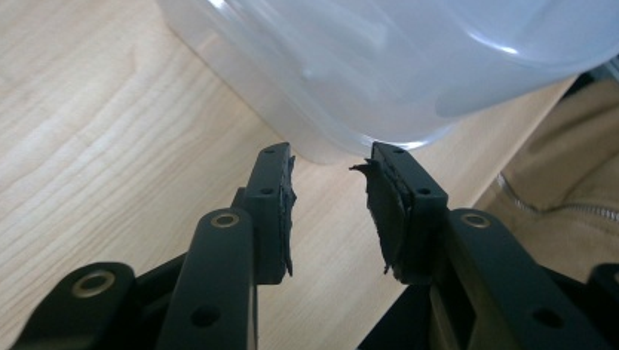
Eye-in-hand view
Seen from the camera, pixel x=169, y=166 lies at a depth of 217 millimetres.
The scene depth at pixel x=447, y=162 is 254 millimetres.
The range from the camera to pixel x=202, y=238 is 70 millimetres.
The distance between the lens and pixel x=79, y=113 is 209 millimetres.
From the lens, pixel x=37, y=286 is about 198 millimetres away.
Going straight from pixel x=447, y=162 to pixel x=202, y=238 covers 228 millimetres.
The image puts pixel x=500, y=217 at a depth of 291 millimetres.
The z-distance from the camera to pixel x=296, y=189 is 231 millimetres.
